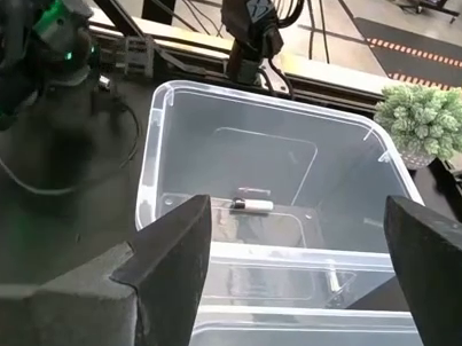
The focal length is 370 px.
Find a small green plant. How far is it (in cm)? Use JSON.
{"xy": [423, 113], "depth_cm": 55.3}
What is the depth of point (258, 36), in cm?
55.3
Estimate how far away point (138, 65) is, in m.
0.474
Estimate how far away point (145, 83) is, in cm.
58.6
